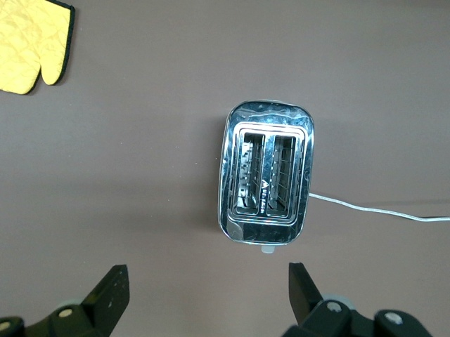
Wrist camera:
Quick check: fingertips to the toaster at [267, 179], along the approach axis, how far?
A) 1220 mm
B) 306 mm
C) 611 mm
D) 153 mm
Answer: B)
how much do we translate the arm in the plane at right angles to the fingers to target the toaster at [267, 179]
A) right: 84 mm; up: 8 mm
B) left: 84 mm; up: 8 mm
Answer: A)
